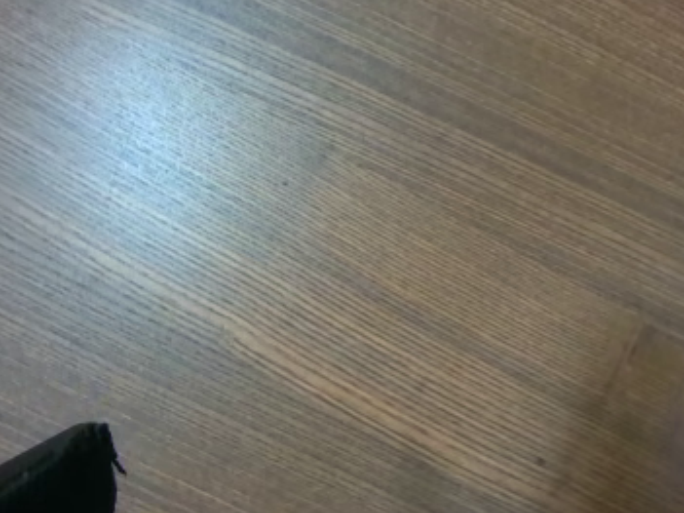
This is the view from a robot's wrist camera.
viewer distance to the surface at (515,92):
290 mm
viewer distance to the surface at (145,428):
282 mm
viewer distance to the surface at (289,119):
293 mm
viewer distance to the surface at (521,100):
290 mm
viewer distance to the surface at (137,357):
285 mm
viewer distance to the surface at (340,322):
283 mm
